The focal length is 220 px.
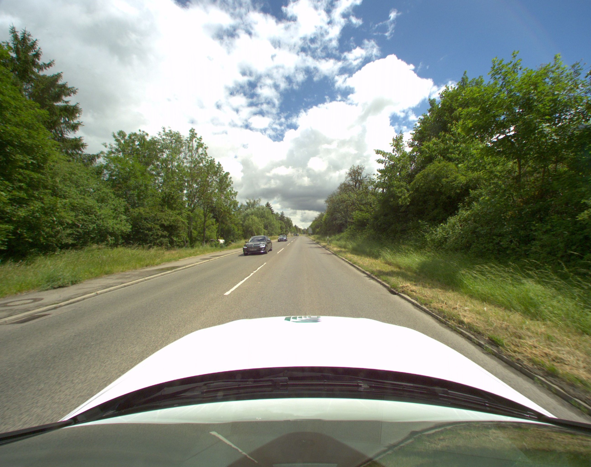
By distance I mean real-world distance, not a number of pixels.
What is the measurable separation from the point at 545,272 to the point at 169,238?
23.1m

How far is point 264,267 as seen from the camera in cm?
1023

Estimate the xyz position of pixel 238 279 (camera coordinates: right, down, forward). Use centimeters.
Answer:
(-210, 160, 762)

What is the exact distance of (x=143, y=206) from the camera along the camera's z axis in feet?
59.3

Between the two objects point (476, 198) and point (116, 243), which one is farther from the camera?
point (116, 243)

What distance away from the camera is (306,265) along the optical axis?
10456 mm

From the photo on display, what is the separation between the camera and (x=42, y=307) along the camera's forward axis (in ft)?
17.7

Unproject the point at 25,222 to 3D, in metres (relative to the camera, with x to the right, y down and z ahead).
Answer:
(-11.43, -0.40, 9.21)

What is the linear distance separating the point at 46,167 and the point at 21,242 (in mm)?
3582

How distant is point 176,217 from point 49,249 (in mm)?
8867

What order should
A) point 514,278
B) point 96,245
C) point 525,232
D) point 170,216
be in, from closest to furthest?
point 514,278, point 525,232, point 96,245, point 170,216

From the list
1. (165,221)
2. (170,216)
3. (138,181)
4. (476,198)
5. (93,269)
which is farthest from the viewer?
(170,216)

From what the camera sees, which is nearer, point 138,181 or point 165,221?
point 138,181

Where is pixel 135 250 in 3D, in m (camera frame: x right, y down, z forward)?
(-10.99, 1.20, 14.80)

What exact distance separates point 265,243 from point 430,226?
465 inches

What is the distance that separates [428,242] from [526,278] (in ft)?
18.9

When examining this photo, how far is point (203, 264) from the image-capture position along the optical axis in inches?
522

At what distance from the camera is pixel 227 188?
119 ft

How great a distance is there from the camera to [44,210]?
30.7ft

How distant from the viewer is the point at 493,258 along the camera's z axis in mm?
7866

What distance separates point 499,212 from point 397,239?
7069 mm

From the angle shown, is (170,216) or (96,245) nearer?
(96,245)

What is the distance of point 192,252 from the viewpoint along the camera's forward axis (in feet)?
61.3
